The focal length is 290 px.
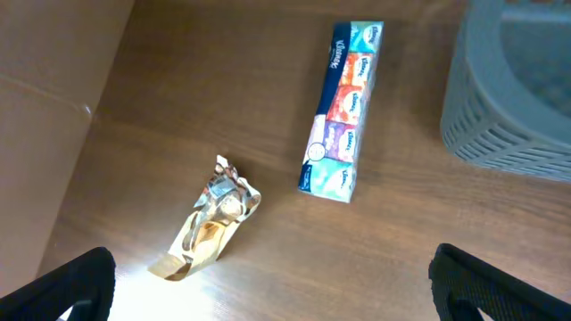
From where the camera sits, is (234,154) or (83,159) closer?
(234,154)

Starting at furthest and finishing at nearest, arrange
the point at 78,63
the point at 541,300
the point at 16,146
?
the point at 78,63, the point at 16,146, the point at 541,300

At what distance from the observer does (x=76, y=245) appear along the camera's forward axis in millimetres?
555

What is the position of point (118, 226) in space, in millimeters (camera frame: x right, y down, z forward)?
(-315, 122, 539)

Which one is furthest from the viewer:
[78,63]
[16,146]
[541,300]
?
[78,63]

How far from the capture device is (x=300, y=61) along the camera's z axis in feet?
1.673

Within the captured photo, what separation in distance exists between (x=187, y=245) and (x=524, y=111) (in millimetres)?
438

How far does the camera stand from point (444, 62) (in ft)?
1.468

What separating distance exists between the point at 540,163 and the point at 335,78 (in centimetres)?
25.7

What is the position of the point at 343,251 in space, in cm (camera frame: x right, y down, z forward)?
(8.5, 13.4, 43.2)

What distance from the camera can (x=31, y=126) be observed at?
510 mm

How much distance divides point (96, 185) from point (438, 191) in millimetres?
615

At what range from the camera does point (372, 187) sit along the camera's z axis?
0.439 meters

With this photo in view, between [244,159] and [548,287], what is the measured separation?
1.499 ft

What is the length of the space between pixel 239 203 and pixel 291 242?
104mm

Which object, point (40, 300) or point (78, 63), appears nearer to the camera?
point (40, 300)

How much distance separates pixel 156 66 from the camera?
1.935 feet

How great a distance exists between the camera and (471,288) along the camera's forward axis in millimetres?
75

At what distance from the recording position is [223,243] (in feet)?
1.525

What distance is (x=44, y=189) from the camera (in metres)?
0.550

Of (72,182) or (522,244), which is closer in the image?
(522,244)

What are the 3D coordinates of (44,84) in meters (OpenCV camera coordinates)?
(-0.435, -0.138, 0.514)

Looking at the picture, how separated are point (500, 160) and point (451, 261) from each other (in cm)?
27.1
